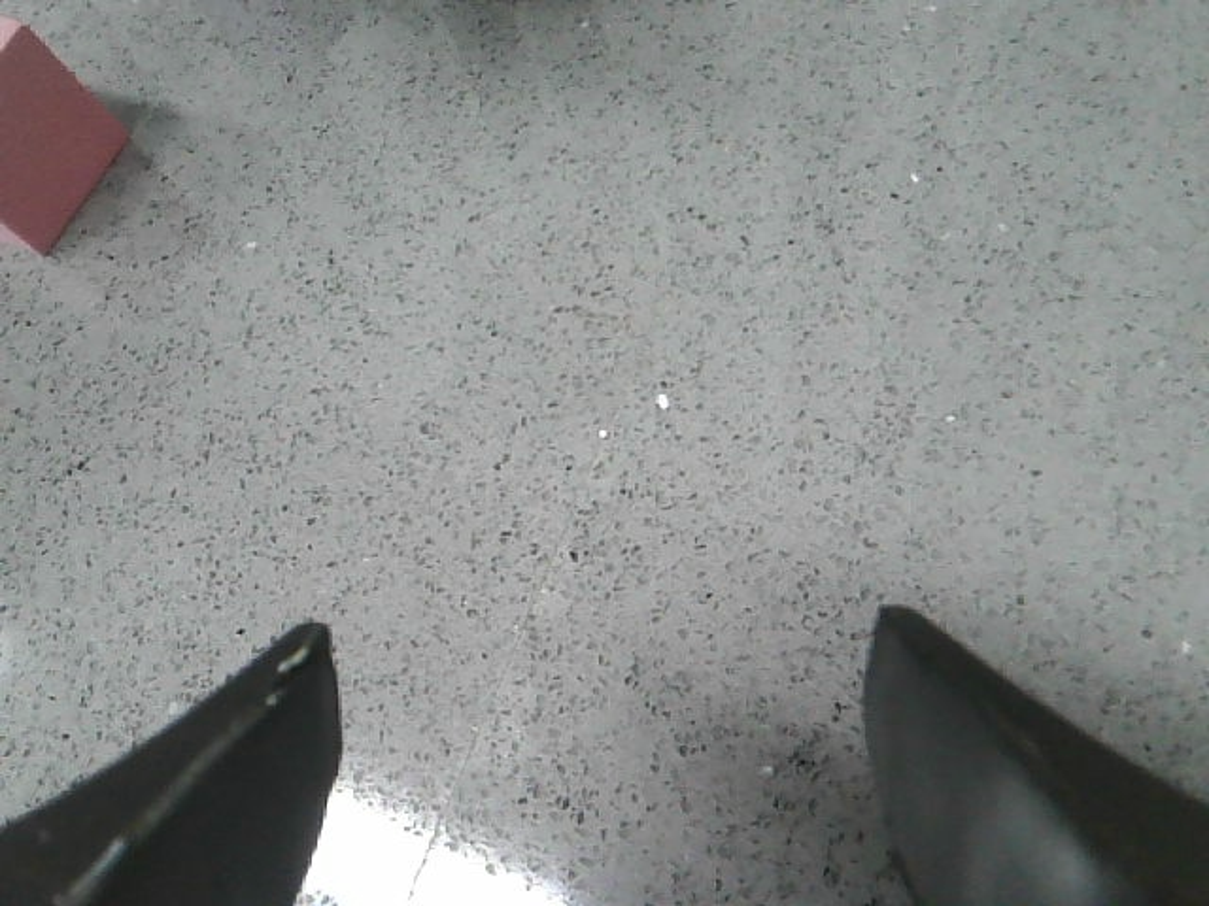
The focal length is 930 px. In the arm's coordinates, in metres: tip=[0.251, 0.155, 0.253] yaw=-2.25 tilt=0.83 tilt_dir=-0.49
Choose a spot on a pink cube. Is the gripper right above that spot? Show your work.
Pink cube: pixel (61, 140)
Where the gripper would land: (731, 791)
Gap right in the image ≈ -0.225 m
Gap up in the image ≈ 0.227 m
Image right, in the arm's axes = (cos(yaw), sin(yaw)) = (cos(-2.25), sin(-2.25)) = (-0.628, -0.778)
Image up, in the arm's axes = (-sin(yaw), cos(yaw)) = (0.778, -0.628)
Move = gap right × image right + gap up × image up = -0.225 × (-0.628, -0.778) + 0.227 × (0.778, -0.628) = (0.318, 0.032) m
Target = tip + move = (0.251, 0.155) + (0.318, 0.032) = (0.569, 0.187) m
Length of the move = √(0.318² + 0.032²) = 0.320 m
Lined up (within 0.02 m)? 0.320 ≥ 0.02, so no
